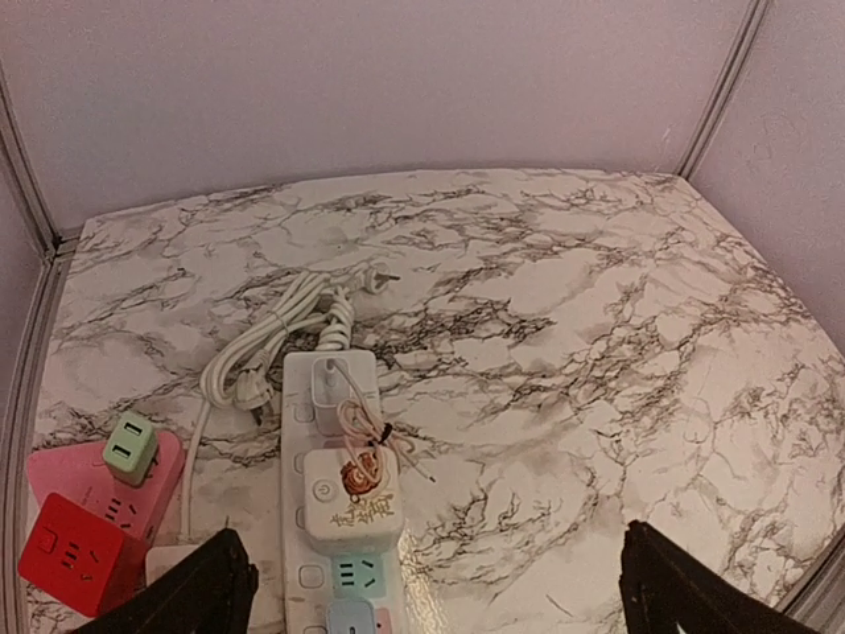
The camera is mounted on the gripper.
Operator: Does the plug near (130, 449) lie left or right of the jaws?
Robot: left
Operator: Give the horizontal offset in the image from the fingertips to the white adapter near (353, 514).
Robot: left by 2 inches
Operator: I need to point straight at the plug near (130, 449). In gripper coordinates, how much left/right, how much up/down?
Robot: left by 8 inches and down by 3 inches
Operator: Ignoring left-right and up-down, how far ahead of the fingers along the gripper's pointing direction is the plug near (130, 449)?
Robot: 5 inches
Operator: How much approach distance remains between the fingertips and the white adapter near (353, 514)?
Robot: 4 inches
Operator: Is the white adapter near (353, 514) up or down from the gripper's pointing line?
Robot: down
